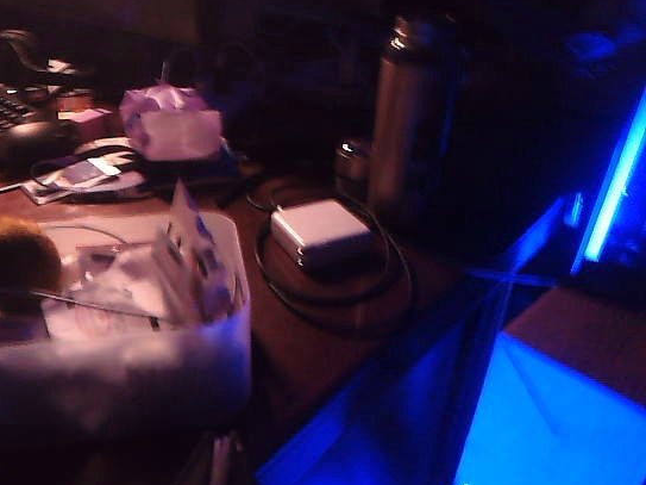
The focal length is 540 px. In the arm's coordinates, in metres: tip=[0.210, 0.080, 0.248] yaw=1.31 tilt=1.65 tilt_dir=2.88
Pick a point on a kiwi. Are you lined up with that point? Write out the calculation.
Kiwi: at (11, 262)
Where the gripper would land if it went straight down: below the image
Gap right in the image ~ -0.164 m
Gap up in the image ~ 0.233 m
Image right, in the arm's axes = (cos(yaw), sin(yaw)) = (cos(1.31), sin(1.31)) = (0.258, 0.966)
Image up, in the arm's axes = (-sin(yaw), cos(yaw)) = (-0.966, 0.258)
Move = gap right * image right + gap up * image up = -0.164 * (0.258, 0.966) + 0.233 * (-0.966, 0.258) = (-0.267, -0.098) m
New position = tip + move = (0.210, 0.080) + (-0.267, -0.098) = (-0.057, -0.018) m
Distance to move = sqrt((-0.267)**2 + (-0.098)**2) = 0.284 m
Lined up (within 0.02 m)? 0.284 >= 0.02, so no
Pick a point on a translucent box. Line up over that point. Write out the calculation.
Translucent box: at (124, 390)
Where the gripper would land if it went straight down: below the image
Gap right in the image ~ -0.084 m
Gap up in the image ~ 0.184 m
Image right, in the arm's axes = (cos(yaw), sin(yaw)) = (cos(1.31), sin(1.31)) = (0.258, 0.966)
Image up, in the arm's axes = (-sin(yaw), cos(yaw)) = (-0.966, 0.258)
Move = gap right * image right + gap up * image up = -0.084 * (0.258, 0.966) + 0.184 * (-0.966, 0.258) = (-0.199, -0.034) m
New position = tip + move = (0.210, 0.080) + (-0.199, -0.034) = (0.011, 0.046) m
Distance to move = sqrt((-0.199)**2 + (-0.034)**2) = 0.202 m
Lined up before moving (within 0.02 m)? 0.202 >= 0.02, so no
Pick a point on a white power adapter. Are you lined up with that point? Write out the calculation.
White power adapter: at (321, 232)
Where the gripper would land if it went straight down: below the image
Gap right in the image ~ 0.052 m
Gap up in the image ~ 0.407 m
Image right, in the arm's axes = (cos(yaw), sin(yaw)) = (cos(1.31), sin(1.31)) = (0.258, 0.966)
Image up, in the arm's axes = (-sin(yaw), cos(yaw)) = (-0.966, 0.258)
Move = gap right * image right + gap up * image up = 0.052 * (0.258, 0.966) + 0.407 * (-0.966, 0.258) = (-0.380, 0.155) m
New position = tip + move = (0.210, 0.080) + (-0.380, 0.155) = (-0.170, 0.235) m
Distance to move = sqrt((-0.380)**2 + 0.155**2) = 0.410 m
Lined up (within 0.02 m)? 0.410 >= 0.02, so no
